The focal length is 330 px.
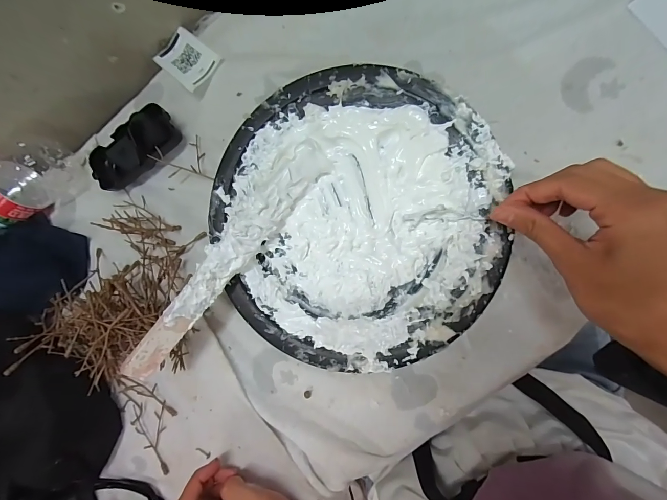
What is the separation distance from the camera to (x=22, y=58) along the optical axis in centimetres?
31.3

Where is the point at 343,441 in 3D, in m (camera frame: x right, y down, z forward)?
(0.010, 0.197, 0.336)

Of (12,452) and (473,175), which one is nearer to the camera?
(473,175)

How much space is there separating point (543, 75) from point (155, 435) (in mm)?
564

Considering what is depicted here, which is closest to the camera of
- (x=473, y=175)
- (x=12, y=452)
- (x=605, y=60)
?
(x=473, y=175)

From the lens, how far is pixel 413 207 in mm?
291

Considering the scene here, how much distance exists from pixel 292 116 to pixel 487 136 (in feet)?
0.567

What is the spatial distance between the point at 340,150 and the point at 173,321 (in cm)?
21.8

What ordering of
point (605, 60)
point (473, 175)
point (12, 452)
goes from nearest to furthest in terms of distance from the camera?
1. point (473, 175)
2. point (605, 60)
3. point (12, 452)

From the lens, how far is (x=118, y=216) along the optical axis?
1.192ft

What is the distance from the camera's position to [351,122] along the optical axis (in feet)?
0.979

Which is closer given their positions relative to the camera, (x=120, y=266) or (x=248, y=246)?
(x=248, y=246)

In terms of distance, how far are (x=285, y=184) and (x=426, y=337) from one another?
182mm

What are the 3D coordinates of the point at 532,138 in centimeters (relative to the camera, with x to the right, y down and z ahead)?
(19.2, -10.8, 31.6)

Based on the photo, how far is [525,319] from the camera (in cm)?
30.2

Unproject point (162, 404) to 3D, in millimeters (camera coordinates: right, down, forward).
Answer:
(-195, 176, 374)

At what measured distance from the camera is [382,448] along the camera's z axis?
331 mm

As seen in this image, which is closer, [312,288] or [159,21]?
[312,288]

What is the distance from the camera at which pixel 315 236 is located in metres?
0.316

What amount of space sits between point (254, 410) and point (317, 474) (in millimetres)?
94

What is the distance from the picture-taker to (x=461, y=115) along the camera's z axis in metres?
0.278

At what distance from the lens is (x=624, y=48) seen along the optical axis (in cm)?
30.5

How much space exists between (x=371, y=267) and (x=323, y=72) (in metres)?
0.186
